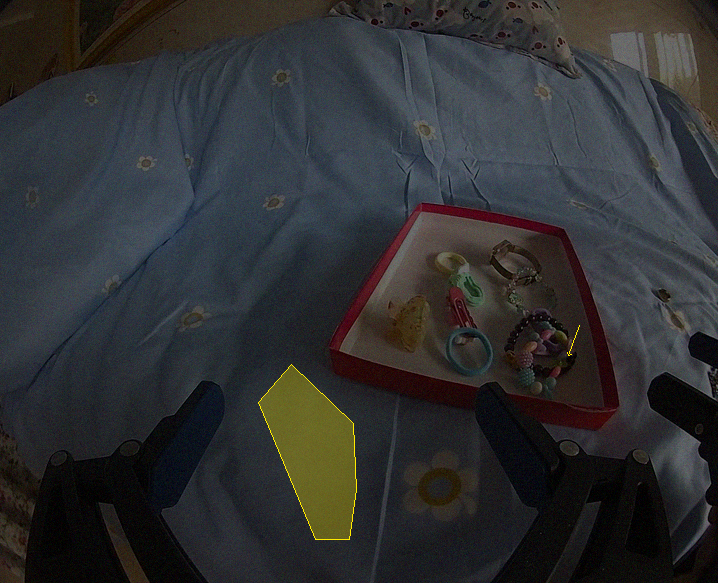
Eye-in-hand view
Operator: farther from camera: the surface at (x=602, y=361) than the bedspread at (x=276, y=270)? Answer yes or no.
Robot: no
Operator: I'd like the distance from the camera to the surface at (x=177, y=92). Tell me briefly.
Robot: Estimated at 55.6 cm.
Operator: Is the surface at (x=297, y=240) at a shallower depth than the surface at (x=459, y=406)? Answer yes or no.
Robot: no
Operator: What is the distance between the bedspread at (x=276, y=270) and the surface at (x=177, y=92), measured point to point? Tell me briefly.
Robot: 65.1 cm
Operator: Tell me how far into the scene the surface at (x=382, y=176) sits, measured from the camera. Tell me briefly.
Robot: Roughly 53.0 cm from the viewpoint.
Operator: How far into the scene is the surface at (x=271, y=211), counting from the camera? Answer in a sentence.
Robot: The camera is 53.5 cm from the surface at (x=271, y=211).
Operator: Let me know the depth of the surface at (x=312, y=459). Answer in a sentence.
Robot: The depth is 17.4 cm.
